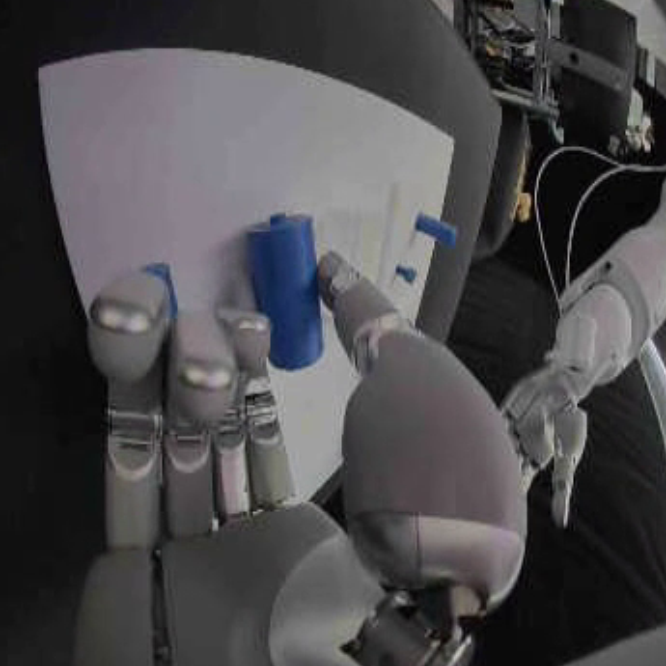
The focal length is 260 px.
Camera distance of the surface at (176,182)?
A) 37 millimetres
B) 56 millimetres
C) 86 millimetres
C
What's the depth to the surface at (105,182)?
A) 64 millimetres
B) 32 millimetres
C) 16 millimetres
A
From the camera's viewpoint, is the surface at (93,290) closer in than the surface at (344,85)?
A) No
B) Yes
B
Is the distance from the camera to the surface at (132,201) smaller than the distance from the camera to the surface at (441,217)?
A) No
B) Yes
B
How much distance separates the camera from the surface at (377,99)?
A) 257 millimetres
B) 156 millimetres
B
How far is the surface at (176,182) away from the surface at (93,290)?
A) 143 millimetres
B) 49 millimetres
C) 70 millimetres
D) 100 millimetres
B
